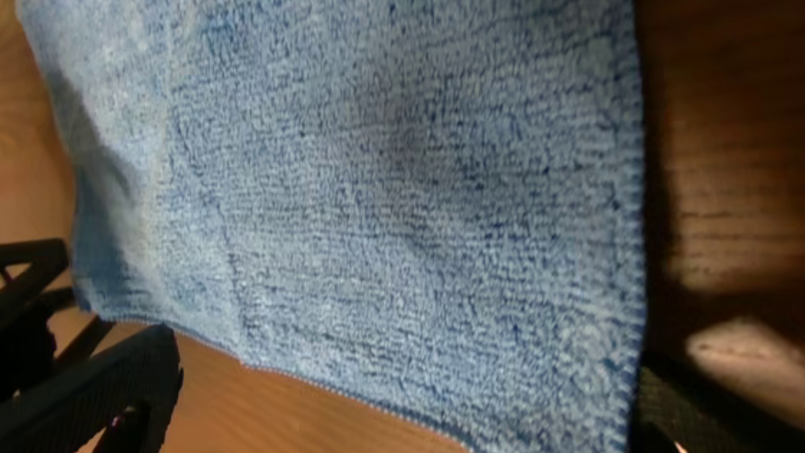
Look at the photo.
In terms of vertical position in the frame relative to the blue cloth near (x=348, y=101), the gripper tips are further down.
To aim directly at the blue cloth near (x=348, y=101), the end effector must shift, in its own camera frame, up.
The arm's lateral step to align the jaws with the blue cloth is 1 cm to the left.
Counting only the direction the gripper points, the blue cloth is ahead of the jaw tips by 5 cm.
